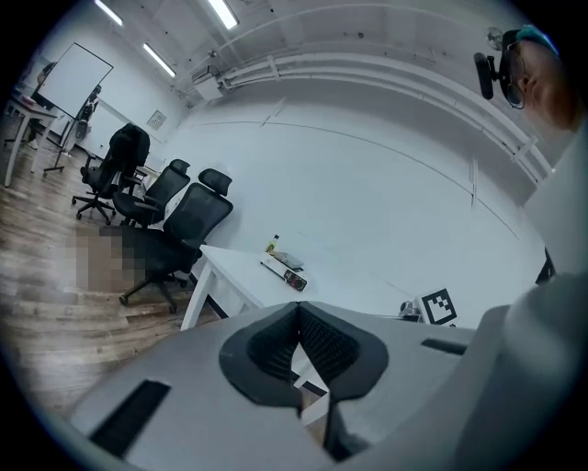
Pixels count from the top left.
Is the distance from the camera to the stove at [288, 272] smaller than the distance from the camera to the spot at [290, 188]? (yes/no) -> yes
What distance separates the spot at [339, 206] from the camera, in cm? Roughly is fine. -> 107 centimeters from the camera.
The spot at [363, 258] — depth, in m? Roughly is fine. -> Approximately 0.93 meters.
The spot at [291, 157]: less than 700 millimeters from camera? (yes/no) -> no
